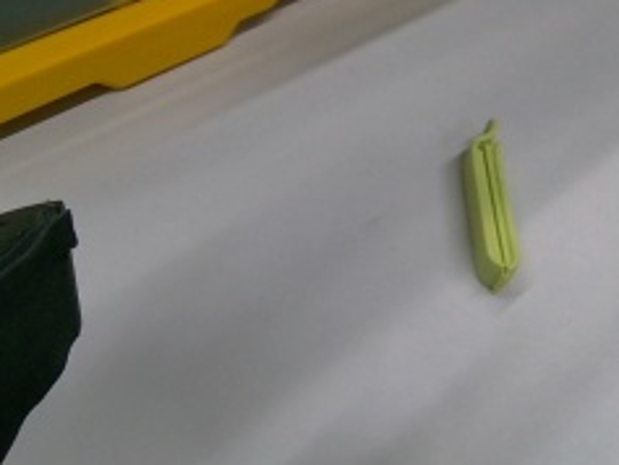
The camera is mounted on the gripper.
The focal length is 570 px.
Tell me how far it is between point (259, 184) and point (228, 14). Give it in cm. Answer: approx. 8 cm
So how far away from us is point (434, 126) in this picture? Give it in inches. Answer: approx. 9 in
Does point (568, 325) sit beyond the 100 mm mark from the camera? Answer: yes
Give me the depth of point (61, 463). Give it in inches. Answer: approx. 6 in
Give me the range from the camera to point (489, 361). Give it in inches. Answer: approx. 6 in
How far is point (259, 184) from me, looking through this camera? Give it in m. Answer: approx. 0.20 m
